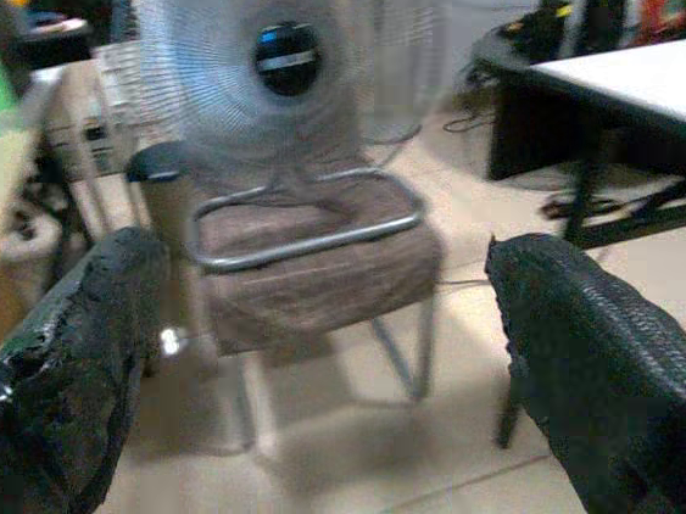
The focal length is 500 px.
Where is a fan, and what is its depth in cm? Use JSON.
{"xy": [289, 50], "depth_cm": 63.7}
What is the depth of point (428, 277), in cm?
78.2
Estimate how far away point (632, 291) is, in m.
0.07
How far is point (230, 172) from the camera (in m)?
0.81
